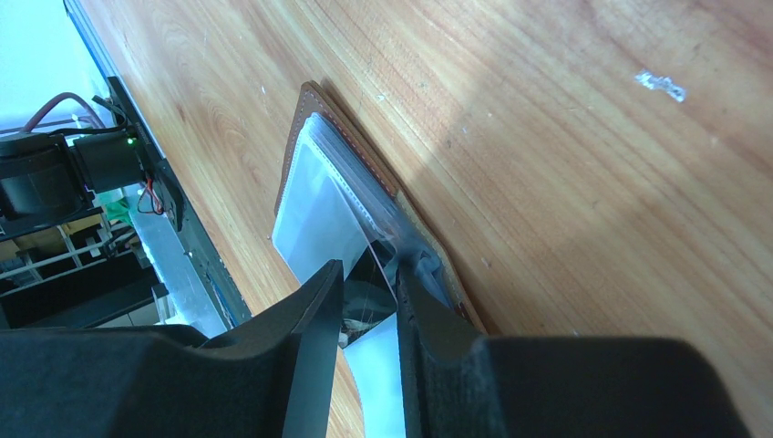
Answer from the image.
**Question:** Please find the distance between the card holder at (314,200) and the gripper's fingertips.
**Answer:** 0.037 m

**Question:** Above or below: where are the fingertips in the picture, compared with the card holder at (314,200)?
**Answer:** below

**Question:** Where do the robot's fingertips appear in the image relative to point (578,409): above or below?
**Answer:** above

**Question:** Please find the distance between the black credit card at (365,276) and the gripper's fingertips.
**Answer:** 0.004 m

